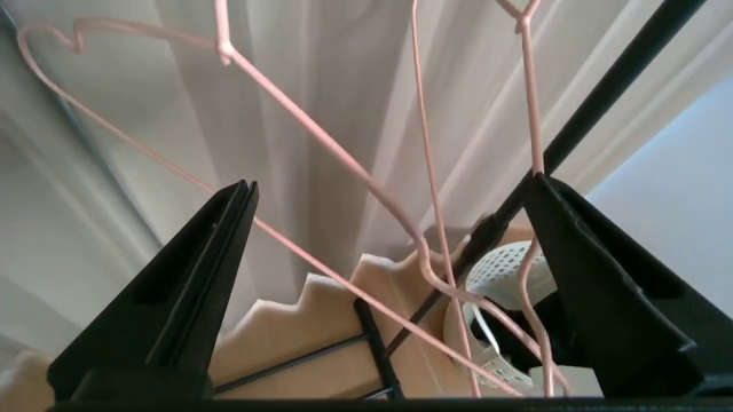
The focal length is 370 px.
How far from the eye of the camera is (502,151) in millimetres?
931

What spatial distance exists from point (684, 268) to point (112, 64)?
156.7 centimetres

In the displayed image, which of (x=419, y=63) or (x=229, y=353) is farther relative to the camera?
(x=229, y=353)

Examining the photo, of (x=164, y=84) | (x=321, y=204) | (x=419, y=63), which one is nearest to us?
(x=164, y=84)

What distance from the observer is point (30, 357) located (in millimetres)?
947

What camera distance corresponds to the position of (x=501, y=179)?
1.044m

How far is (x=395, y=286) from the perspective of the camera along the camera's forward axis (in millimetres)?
1322

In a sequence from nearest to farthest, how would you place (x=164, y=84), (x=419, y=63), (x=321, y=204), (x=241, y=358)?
(x=164, y=84), (x=419, y=63), (x=321, y=204), (x=241, y=358)

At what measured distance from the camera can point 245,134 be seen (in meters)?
0.595

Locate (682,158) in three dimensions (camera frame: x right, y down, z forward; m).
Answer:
(0.959, -0.145, 1.132)

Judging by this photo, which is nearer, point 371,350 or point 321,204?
point 321,204

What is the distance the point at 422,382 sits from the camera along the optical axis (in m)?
1.151

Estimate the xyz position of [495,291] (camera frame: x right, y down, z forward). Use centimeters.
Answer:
(45.2, 29.6, 130.6)

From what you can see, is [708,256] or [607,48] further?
[708,256]

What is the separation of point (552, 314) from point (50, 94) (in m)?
1.185

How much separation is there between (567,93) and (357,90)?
0.490 metres

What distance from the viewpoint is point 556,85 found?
764mm

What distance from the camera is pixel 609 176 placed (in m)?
1.362

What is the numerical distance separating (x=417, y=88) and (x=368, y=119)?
0.108 metres

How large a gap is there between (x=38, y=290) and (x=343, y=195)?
0.624 meters

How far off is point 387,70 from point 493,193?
64.7cm

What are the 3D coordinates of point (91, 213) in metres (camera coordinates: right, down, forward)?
(-0.462, 0.012, 0.626)

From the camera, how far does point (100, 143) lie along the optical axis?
475 mm
